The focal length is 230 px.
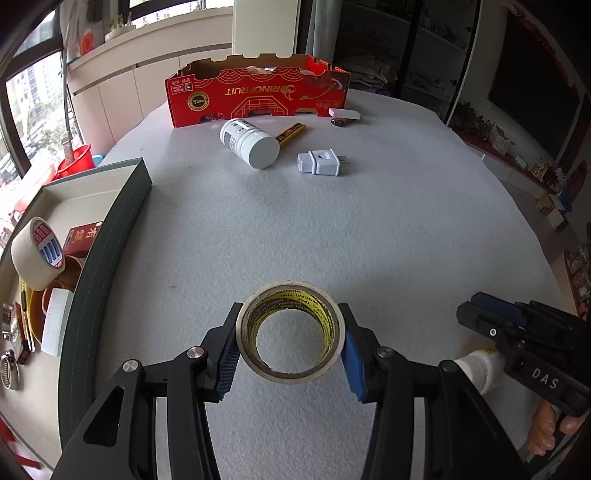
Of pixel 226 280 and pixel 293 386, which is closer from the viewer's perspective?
pixel 293 386

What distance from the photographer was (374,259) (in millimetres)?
173

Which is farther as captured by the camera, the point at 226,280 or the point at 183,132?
the point at 183,132

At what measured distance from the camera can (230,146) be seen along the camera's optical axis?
0.742ft

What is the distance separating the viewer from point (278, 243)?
0.176m

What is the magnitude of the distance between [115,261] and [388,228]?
9.41 inches

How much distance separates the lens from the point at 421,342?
13.4 centimetres

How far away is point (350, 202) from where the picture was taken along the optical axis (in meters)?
0.209

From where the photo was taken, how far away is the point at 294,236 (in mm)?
180

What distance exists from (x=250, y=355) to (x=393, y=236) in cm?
16.1

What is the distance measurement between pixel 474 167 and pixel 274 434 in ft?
1.702

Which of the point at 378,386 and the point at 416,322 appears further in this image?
the point at 416,322

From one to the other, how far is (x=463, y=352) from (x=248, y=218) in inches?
8.38

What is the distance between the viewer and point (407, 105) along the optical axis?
1.540 feet

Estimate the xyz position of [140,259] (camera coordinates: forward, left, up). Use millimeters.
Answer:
(156, 122, -6)

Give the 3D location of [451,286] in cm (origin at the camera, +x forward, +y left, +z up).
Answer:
(16.3, -14.3, -3.0)

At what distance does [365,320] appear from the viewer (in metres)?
0.143

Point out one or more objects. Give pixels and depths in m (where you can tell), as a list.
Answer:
- yellow core (291, 332): 0.137 m
- yellow utility knife (291, 132): 0.271 m
- white block (343, 112): 0.315 m
- red cardboard box (258, 92): 0.283 m
- green-walled box (110, 236): 0.138 m
- beige tape roll (37, 258)
